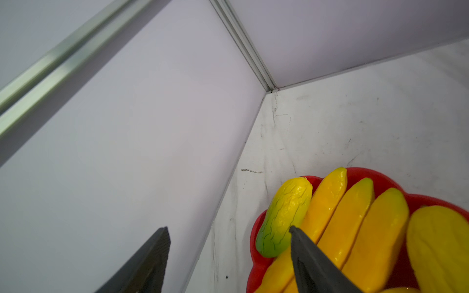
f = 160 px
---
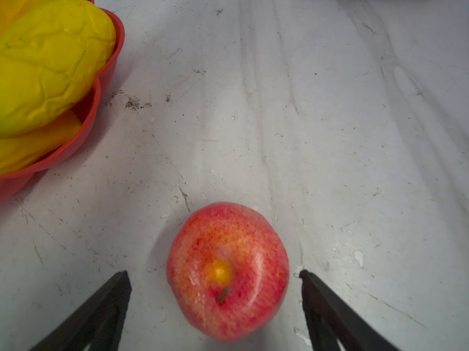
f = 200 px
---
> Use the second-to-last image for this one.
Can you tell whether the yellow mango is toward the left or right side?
Right.
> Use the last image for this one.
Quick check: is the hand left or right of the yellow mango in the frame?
Right.
